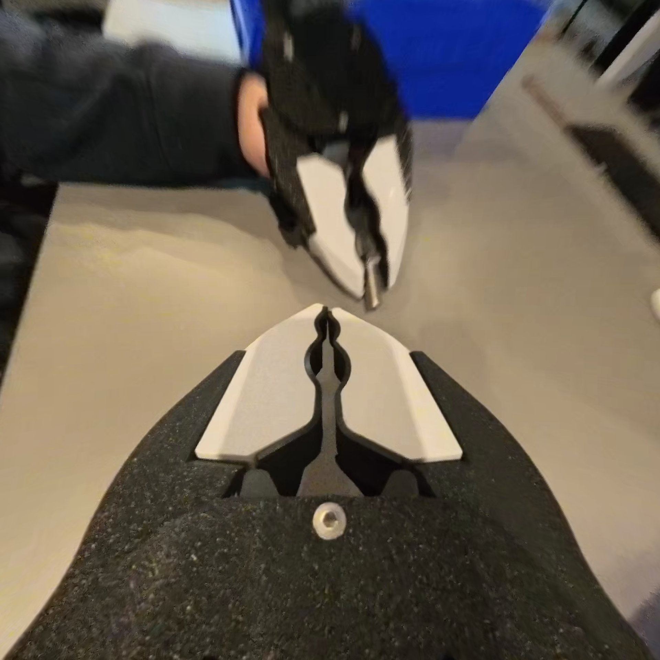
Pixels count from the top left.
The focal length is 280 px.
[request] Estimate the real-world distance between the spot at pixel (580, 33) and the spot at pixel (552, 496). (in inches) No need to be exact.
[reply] I get 188 inches.
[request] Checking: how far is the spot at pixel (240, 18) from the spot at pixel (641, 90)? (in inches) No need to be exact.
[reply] It comes to 97 inches.
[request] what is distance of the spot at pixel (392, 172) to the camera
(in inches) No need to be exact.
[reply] 7 inches, roughly.
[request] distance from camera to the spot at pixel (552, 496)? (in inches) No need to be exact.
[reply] Looks like 2 inches.
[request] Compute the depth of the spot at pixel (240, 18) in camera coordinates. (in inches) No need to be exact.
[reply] Roughly 11 inches.
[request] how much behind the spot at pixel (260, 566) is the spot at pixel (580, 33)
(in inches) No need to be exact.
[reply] It's 108 inches deeper.
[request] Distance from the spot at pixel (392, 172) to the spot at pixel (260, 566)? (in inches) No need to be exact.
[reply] Straight line: 8 inches.
